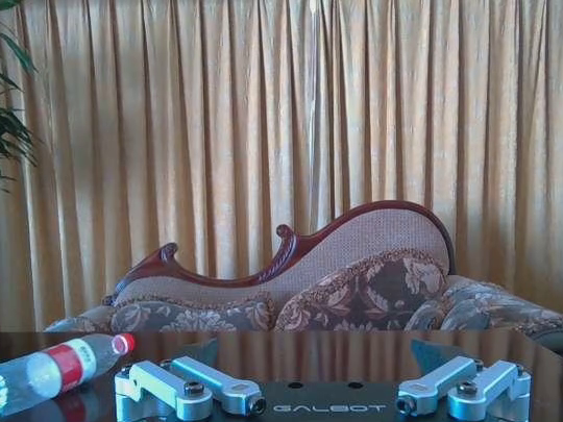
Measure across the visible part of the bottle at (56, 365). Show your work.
Actual span ≈ 6.1 cm
Edge pixels: (50, 347), (65, 391)
Span in the image = √((65 - 50)² + (391 - 347)²) = 46 px
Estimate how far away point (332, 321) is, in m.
1.675
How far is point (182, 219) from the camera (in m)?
2.527
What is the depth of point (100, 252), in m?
2.580
